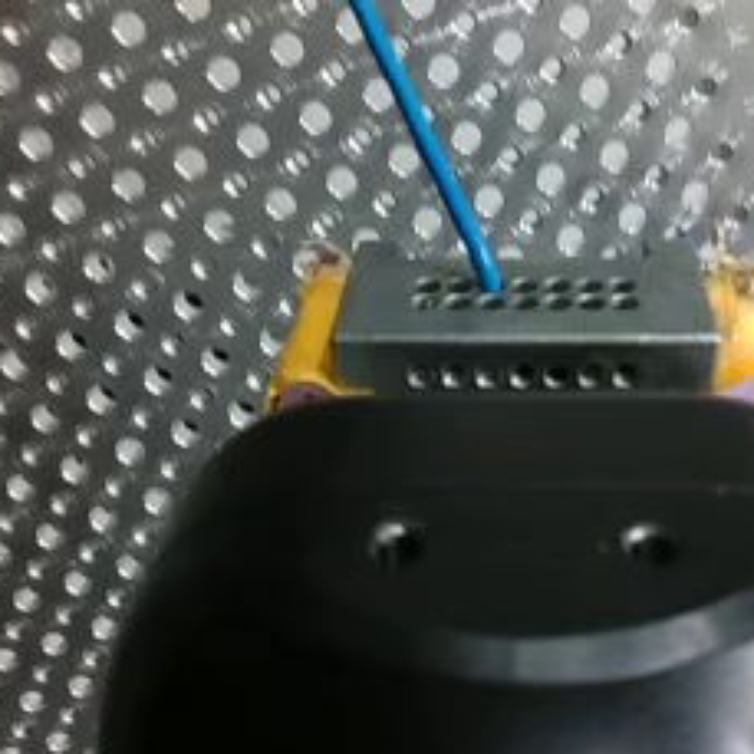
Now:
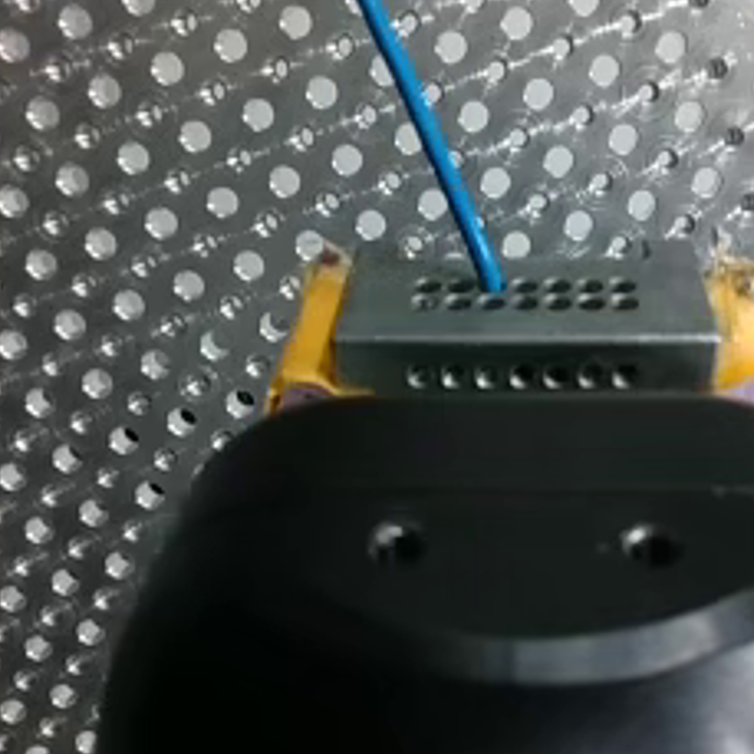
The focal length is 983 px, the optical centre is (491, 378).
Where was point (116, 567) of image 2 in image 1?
[100, 521]
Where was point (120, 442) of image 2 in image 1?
[97, 401]
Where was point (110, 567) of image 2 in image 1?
[93, 521]
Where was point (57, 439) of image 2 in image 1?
[34, 398]
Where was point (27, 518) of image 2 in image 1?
[9, 476]
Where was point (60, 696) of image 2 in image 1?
[51, 648]
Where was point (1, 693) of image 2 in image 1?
out of view
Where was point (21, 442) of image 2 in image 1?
out of view
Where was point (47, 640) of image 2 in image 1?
[35, 594]
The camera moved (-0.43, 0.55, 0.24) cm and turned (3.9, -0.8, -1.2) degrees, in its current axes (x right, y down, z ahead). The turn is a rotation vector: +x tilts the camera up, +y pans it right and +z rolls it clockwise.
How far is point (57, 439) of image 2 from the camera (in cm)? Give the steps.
Match in image 1: (34, 398)
Lens distortion: small
Corrected for the turn = (34, 398) rotated by (-3.9, 0.8, 1.2) degrees = (48, 455)
Disparity in y = 455 − 439 = 16 px
Pixels from centre = 455 − 378 = 77 px
Depth = (focal length × move down − pixels from centre × move ahead) ÷ disparity = (983 × 0.55 − 77 × 0.24) ÷ 16 = (540.65 − 18.48) ÷ 16 = 522.17 ÷ 16 = 32.6 cm
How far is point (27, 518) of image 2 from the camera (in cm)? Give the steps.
Match in image 1: (9, 476)
Lens distortion: small
Corrected for the turn = (9, 476) rotated by (-3.9, 0.8, 1.2) degrees = (19, 533)
Disparity in y = 533 − 518 = 15 px
Pixels from centre = 533 − 378 = 155 px
Depth = (focal length × move down − pixels from centre × move ahead) ÷ disparity = (983 × 0.55 − 155 × 0.24) ÷ 15 = (540.65 − 37.2) ÷ 15 = 503.45 ÷ 15 = 33.6 cm
